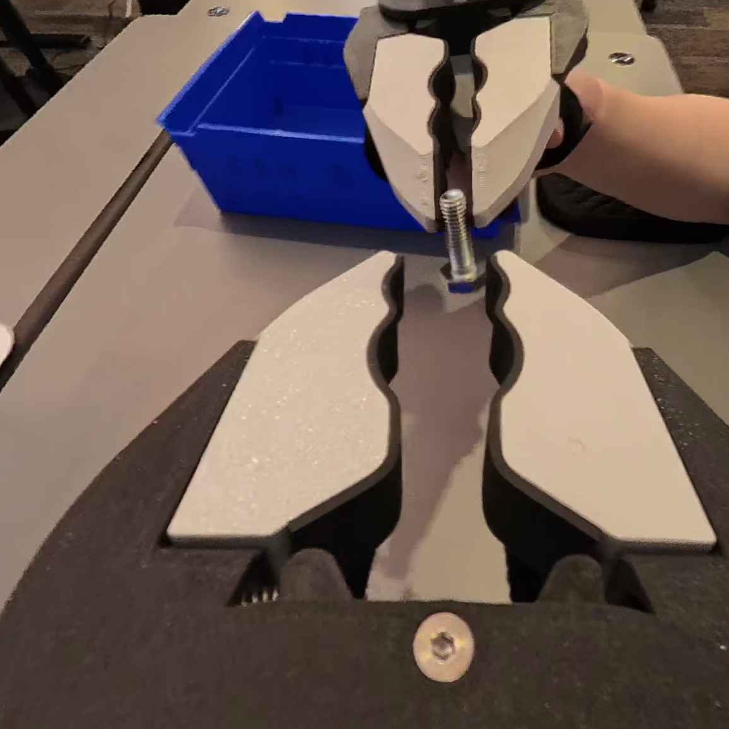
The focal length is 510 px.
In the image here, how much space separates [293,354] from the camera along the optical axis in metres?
0.10

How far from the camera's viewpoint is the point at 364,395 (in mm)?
86

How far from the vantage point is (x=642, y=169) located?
0.33 m

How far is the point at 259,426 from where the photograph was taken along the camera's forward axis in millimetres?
83

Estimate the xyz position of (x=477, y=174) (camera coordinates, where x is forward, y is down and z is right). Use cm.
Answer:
(13.6, -5.5, 3.3)

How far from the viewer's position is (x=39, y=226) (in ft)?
1.68

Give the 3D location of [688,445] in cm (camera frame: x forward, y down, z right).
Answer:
(7.1, 1.2, 4.9)

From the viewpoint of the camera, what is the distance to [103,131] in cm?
59.1

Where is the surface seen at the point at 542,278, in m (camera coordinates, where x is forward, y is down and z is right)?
(0.108, -0.020, 0.041)

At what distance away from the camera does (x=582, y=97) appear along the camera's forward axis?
0.27 meters

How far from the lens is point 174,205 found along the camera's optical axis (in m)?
0.51

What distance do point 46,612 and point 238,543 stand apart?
1.9cm

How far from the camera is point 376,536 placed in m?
0.08
